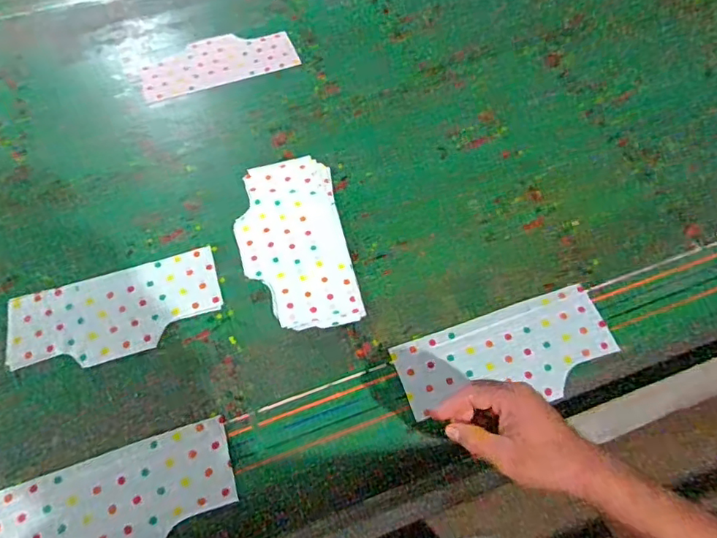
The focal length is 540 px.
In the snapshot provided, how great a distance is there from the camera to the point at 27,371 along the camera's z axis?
756 mm

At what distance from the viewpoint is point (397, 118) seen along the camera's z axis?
953mm

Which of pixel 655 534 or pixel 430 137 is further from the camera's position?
pixel 430 137

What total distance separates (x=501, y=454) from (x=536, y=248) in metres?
0.429

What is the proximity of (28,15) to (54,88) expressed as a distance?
29.1cm

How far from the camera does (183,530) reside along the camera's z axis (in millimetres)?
636

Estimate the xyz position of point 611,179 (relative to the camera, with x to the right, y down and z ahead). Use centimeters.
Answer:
(41.7, -14.8, 87.9)

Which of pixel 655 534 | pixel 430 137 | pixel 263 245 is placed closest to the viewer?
pixel 655 534

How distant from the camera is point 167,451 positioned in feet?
2.229

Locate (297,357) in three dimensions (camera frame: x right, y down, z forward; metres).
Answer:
(-0.082, 0.119, 0.733)

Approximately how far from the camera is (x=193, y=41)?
1088 millimetres

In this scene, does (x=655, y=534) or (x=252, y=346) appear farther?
(x=252, y=346)

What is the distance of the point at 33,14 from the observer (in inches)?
47.33

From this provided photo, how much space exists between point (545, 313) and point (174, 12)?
98.3cm

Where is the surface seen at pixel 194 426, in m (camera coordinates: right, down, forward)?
(-0.207, 0.199, 0.692)

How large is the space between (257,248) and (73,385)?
306 mm

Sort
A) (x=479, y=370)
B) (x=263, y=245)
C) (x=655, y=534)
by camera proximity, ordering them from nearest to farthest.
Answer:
(x=655, y=534) < (x=479, y=370) < (x=263, y=245)

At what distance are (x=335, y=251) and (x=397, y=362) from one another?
0.189 metres

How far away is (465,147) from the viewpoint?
0.899m

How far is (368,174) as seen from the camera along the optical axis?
35.71 inches

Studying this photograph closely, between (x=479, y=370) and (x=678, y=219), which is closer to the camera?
(x=479, y=370)

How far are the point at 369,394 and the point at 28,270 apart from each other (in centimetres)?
54.6

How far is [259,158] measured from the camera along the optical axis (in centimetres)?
91.1
